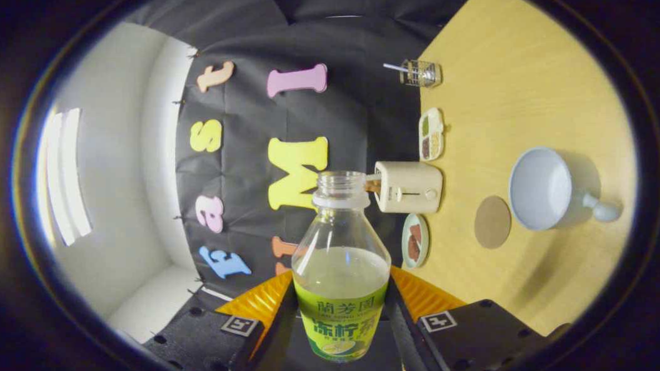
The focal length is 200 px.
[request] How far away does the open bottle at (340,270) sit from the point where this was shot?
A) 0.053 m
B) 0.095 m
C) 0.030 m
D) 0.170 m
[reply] B
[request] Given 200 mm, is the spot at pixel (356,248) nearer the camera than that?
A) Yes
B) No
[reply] A
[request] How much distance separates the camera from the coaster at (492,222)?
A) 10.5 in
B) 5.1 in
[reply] A
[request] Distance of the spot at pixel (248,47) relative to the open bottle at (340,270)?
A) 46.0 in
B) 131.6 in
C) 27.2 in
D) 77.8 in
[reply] A
